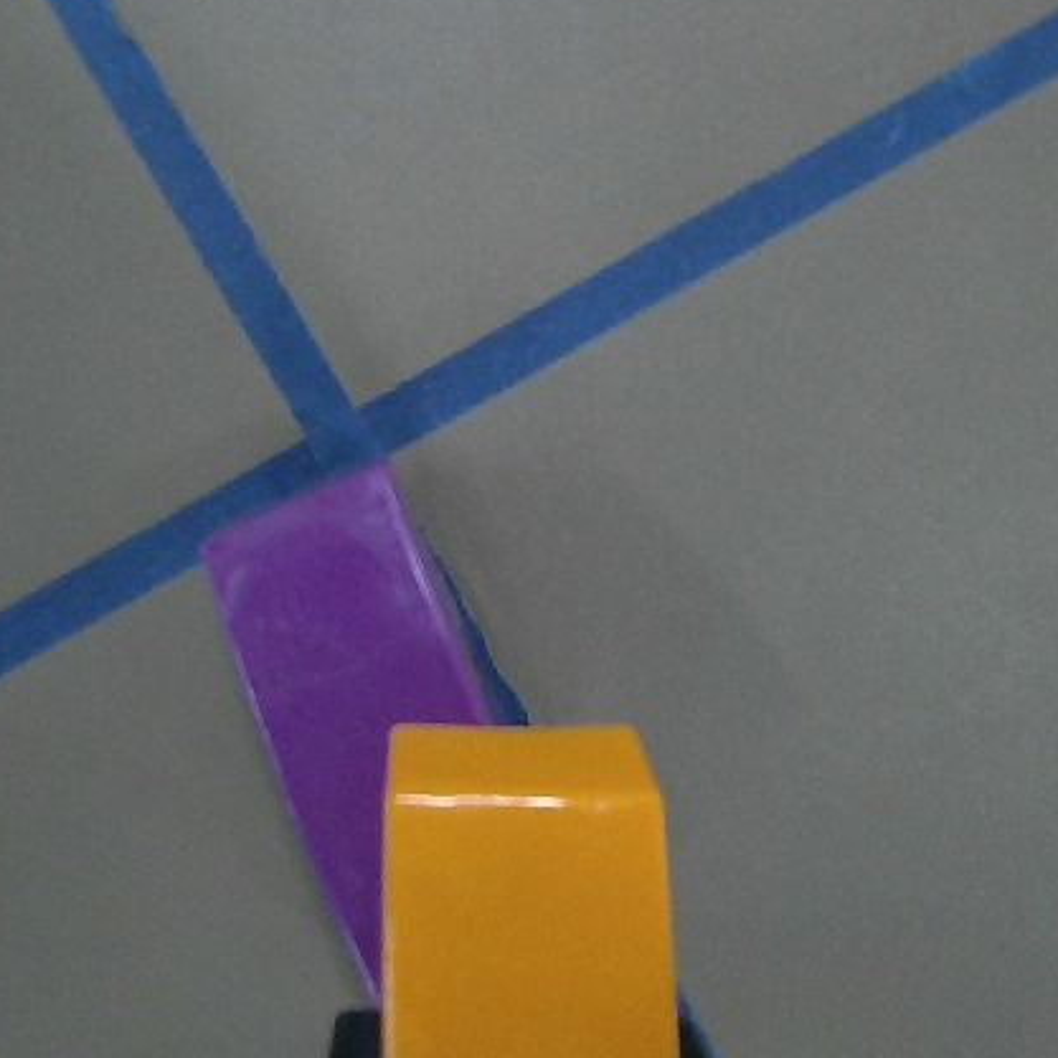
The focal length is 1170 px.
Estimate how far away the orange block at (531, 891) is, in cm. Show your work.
Actual span ≈ 3.0 cm
Edges: (384, 891), (668, 891)
Span in pixels = 668 - 384 = 284 px
Depth = focal length × actual span / span in pixels = 1170 × 3.0 / 284 = 12.4 cm
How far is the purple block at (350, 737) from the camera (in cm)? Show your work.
Actual span ≈ 3.3 cm
Edges: (277, 766), (481, 687)
Span in pixels = √((481 - 277)² + (766 - 687)²) = 219 px
Depth = focal length × actual span / span in pixels = 1170 × 3.3 / 219 = 17.6 cm
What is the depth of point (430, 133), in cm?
20.5
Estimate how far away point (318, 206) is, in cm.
20.5
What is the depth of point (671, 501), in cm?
20.5
